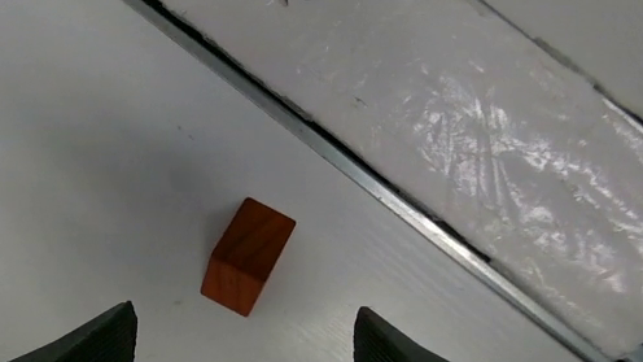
Question: How far must the fingertips go to be at the reddish-brown wooden block, in centimetres?
Answer: 10.4cm

